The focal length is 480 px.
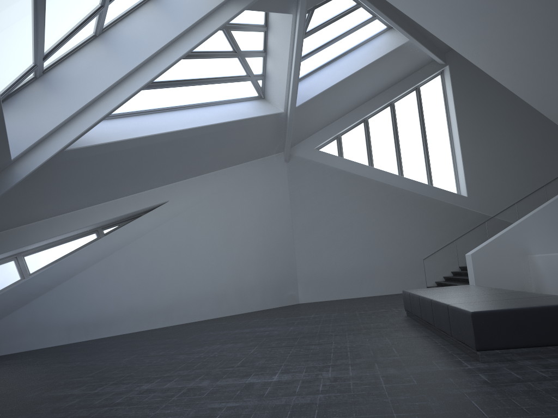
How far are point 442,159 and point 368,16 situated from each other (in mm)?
6933

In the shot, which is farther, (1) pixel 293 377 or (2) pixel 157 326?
(2) pixel 157 326

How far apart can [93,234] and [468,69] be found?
17048mm

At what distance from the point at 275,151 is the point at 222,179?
3180 millimetres

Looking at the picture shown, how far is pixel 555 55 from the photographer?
1060 centimetres

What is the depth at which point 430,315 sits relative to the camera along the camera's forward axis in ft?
25.9

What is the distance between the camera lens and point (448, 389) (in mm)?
4419

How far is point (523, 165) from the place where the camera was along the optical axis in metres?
21.0

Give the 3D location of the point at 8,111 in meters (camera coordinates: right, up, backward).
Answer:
(-5.56, 2.01, -9.95)

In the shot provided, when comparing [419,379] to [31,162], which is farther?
[31,162]

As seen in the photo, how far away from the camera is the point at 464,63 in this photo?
21250 mm

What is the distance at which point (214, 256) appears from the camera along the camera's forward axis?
1548 cm

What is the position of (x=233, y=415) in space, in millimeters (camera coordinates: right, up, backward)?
(-397, -1798, -4213)

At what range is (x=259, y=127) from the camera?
16796 mm

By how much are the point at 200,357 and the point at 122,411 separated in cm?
290

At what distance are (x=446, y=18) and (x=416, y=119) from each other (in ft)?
30.1

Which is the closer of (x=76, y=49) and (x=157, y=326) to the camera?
(x=76, y=49)

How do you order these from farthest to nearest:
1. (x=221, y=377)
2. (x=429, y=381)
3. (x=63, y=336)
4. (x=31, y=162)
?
(x=63, y=336) → (x=31, y=162) → (x=221, y=377) → (x=429, y=381)

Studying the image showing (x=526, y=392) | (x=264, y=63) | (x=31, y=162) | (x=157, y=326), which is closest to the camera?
(x=526, y=392)

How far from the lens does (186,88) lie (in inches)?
571

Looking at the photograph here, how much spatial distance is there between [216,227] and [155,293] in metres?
3.19

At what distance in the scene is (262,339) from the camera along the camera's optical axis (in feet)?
29.7

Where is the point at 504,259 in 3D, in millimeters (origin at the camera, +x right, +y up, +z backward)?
(6110, -1381, -13103)
